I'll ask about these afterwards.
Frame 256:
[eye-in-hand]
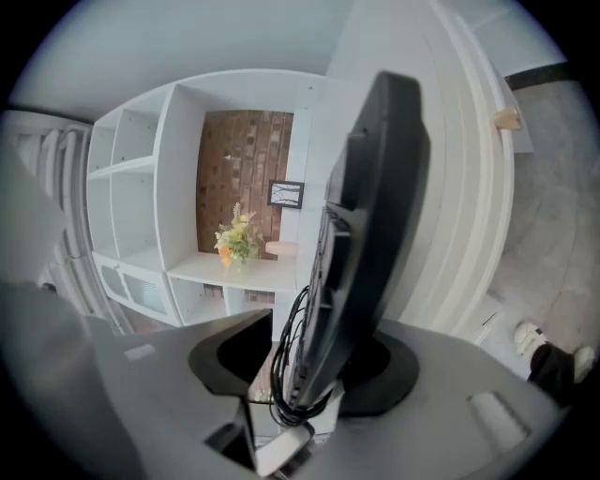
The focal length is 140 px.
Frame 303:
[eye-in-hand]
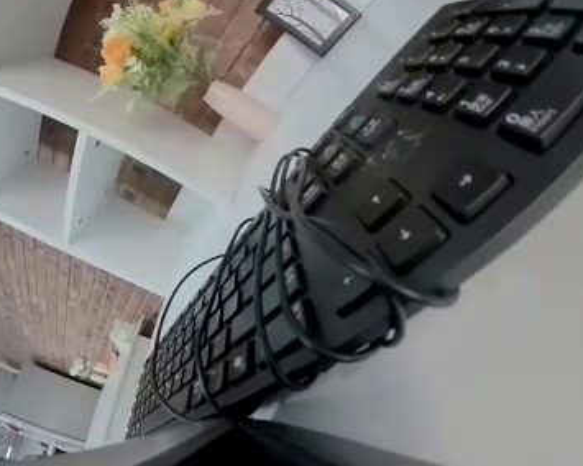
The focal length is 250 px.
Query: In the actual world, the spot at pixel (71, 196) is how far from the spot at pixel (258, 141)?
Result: It comes to 34.3 cm.
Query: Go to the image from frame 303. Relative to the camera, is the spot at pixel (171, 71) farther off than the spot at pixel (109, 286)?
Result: No
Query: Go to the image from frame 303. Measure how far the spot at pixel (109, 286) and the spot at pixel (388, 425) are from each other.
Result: Roughly 112.2 cm in a straight line.
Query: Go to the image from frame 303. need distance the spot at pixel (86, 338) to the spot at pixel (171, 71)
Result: Straight line: 150.8 cm.
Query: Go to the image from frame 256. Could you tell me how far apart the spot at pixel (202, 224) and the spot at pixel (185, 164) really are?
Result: I'd say 31.3 cm.
